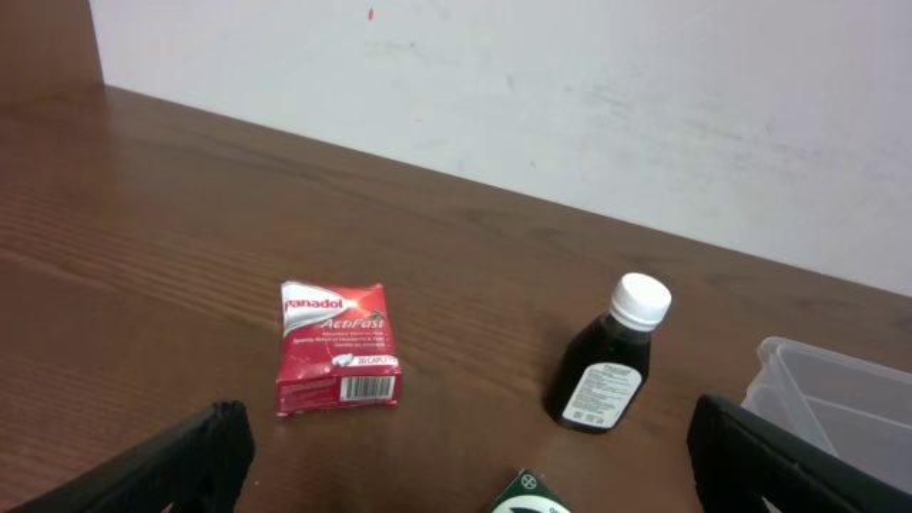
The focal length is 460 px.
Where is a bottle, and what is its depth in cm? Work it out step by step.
Position in the image: (603, 372)
Opposite edges: (576, 336), (648, 372)
Apparent span = √((648 − 576)² + (372 − 336)²) = 80 px
True span ≈ 4.6 cm
Depth = focal length × true span / apparent span = 460 × 4.6 / 80 = 26.4 cm
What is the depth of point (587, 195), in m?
0.602
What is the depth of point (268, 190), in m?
0.485
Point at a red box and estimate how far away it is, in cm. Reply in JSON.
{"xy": [339, 371], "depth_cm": 26.5}
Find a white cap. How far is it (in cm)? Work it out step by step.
Position in the image: (641, 298)
Opposite edges: (614, 289), (664, 314)
Apparent span = √((664 − 614)² + (314 − 289)²) = 56 px
True span ≈ 3.0 cm
Depth = focal length × true span / apparent span = 460 × 3.0 / 56 = 24.6 cm
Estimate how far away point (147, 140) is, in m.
0.523
